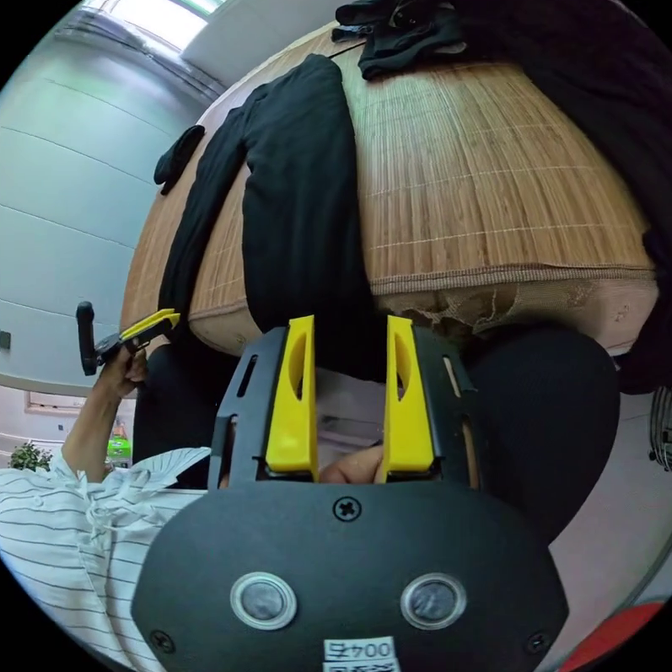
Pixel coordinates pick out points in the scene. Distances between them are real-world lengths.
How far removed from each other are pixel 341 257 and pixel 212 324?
0.286 meters

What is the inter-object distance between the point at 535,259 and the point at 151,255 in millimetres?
1150

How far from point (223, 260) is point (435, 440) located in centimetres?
43.4

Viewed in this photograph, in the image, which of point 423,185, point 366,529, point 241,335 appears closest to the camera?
point 366,529

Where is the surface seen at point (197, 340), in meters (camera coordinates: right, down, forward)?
(-0.311, 0.010, 0.483)

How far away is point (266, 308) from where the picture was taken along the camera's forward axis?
0.279 meters

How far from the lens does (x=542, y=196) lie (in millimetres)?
140

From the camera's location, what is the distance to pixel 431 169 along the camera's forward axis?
0.206m

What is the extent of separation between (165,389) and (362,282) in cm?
49.8

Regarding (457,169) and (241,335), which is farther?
(241,335)

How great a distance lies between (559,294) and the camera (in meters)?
0.142

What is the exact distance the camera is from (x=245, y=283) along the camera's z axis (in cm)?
29.5

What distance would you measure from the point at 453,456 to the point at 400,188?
0.257 meters

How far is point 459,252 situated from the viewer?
7.12 inches

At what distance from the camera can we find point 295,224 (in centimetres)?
27.2

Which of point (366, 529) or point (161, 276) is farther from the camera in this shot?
point (161, 276)

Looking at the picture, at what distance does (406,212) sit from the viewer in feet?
0.700

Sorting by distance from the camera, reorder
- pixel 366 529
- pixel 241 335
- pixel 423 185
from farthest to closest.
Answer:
pixel 241 335
pixel 423 185
pixel 366 529

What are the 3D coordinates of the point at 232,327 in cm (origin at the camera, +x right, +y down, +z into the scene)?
(-17.2, -1.4, 37.2)

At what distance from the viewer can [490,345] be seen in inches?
7.52

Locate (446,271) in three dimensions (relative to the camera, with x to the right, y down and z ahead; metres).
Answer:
(0.095, -0.057, 0.186)

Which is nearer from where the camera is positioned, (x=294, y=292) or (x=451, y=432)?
(x=451, y=432)

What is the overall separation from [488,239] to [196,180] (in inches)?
28.72
